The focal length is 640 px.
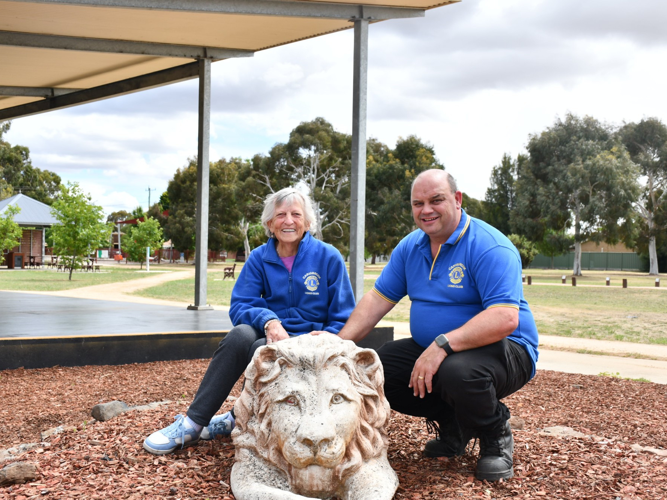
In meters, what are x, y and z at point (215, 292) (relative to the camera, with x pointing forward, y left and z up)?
(21.59, 4.00, -1.44)

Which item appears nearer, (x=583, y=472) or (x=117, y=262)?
(x=583, y=472)

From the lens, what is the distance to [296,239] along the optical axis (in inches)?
128

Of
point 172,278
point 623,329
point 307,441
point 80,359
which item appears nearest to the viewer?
point 307,441

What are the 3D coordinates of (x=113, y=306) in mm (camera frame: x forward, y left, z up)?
(9765, 3382, -864)

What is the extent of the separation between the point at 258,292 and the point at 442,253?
0.96 m

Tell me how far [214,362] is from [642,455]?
2.27 metres

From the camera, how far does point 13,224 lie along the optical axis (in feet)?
105

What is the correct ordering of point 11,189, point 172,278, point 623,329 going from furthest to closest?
point 11,189, point 172,278, point 623,329

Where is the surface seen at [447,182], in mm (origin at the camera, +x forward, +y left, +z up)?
(3028, -542, 324)

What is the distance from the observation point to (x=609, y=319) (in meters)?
14.6

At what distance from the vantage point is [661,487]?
2823 millimetres

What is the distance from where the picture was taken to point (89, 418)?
4.12 meters

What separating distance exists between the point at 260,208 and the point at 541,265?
84.8 feet

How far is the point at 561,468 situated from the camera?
304 cm

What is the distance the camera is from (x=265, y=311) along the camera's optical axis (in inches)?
121

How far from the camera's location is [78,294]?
51.2 ft

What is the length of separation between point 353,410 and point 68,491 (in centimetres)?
127

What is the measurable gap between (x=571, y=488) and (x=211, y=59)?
24.7 ft

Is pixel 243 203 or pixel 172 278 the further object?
pixel 243 203

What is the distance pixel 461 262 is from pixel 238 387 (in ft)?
8.08

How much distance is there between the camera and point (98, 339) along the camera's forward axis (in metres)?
5.81
